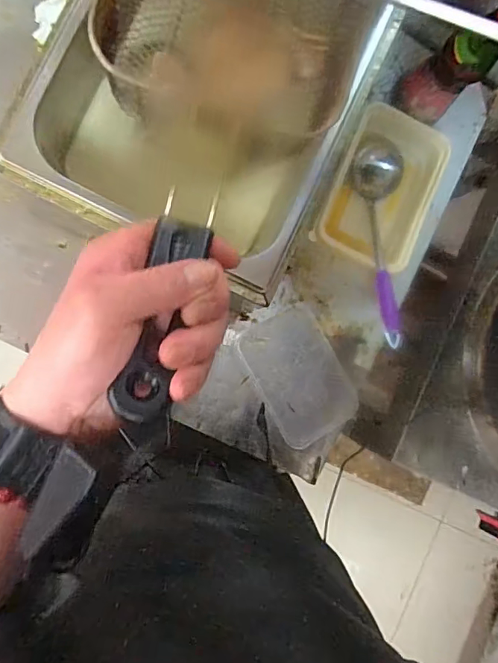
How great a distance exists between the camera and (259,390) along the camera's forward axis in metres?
0.612

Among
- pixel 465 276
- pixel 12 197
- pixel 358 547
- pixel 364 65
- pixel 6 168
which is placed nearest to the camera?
pixel 6 168

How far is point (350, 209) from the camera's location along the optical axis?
63.3 centimetres

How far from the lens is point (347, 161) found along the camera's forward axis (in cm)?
59.4

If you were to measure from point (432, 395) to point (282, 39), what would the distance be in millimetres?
479

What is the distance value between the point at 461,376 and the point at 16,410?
23.32 inches

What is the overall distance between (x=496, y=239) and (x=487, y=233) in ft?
0.063

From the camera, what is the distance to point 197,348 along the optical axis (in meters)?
0.262

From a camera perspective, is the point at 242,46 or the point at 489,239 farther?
the point at 489,239

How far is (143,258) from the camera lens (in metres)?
0.273

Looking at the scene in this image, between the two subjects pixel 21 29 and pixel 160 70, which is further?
pixel 21 29

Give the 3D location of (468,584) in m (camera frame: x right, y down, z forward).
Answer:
(0.724, 0.834, 1.610)

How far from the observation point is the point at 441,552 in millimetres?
1575

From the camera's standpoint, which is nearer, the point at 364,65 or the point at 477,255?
the point at 364,65

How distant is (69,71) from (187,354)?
1.081ft

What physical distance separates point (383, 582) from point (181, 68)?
1537 mm

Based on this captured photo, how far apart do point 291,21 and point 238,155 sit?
125mm

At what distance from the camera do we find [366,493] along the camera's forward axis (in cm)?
145.9

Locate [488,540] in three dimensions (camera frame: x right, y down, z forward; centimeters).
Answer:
(80.1, 69.9, 163.1)

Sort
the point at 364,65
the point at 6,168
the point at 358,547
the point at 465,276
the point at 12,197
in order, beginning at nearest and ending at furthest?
the point at 6,168, the point at 364,65, the point at 12,197, the point at 465,276, the point at 358,547

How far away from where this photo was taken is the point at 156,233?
0.929 feet

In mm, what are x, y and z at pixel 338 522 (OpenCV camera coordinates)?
(260, 558, 1425)

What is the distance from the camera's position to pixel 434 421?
0.674 meters
